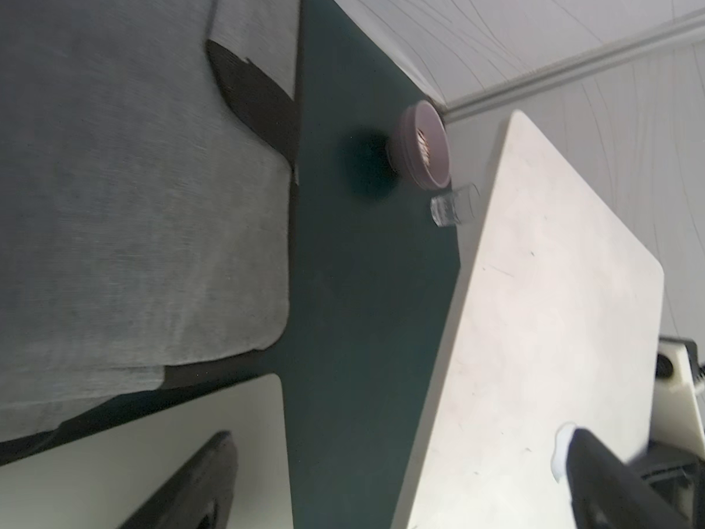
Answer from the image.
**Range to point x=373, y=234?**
The z-distance from the camera to point x=373, y=234 is 47.8 centimeters.

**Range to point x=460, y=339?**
The z-distance from the camera to point x=460, y=339 is 16.4 centimeters.

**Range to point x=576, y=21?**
The z-distance from the camera to point x=576, y=21 is 56.6 centimeters.

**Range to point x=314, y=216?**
The z-distance from the camera to point x=314, y=216 is 39.2 centimeters.

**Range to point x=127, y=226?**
The z-distance from the camera to point x=127, y=226 is 15.9 centimeters.

